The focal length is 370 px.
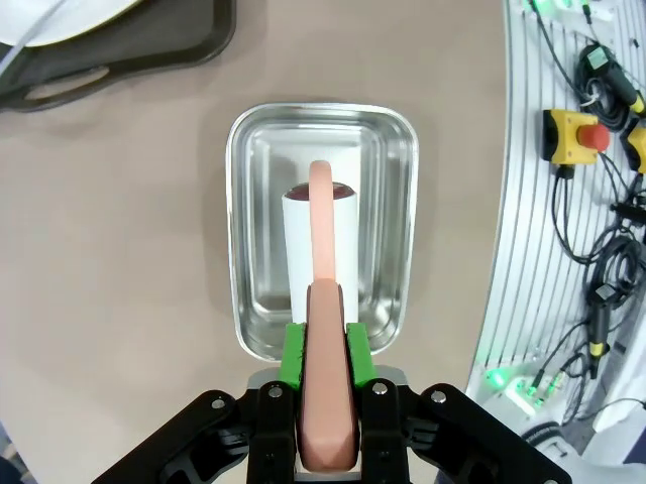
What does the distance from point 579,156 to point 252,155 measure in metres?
0.45

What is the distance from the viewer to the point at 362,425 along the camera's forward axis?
0.09 m

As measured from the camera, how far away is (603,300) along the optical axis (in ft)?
1.69

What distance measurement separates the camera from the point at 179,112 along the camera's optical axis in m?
0.25

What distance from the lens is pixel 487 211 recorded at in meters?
0.32

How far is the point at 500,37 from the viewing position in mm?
274

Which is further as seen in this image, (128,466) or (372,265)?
(372,265)

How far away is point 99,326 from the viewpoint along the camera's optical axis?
0.29 meters

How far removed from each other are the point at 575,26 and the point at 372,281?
21.30 inches

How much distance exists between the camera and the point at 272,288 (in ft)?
0.99

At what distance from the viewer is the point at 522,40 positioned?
0.41 metres

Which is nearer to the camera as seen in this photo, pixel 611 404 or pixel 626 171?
pixel 626 171

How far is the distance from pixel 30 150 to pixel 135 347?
203 mm

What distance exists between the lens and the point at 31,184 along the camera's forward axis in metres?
0.24

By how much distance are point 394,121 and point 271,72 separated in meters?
0.10

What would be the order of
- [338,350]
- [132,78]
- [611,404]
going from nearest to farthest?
[338,350]
[132,78]
[611,404]

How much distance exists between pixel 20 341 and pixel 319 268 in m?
0.34

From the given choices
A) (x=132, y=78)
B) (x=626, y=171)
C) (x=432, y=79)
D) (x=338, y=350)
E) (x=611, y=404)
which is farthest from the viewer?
(x=611, y=404)

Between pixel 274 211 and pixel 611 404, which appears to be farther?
pixel 611 404

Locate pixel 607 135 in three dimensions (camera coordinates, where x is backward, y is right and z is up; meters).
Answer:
(-0.364, 0.378, 0.149)

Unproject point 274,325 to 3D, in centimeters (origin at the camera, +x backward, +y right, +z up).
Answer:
(-29.7, -4.0, -6.4)

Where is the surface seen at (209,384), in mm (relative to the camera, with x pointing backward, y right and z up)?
(-325, -109, -132)

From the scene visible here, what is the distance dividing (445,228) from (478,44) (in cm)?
17.4
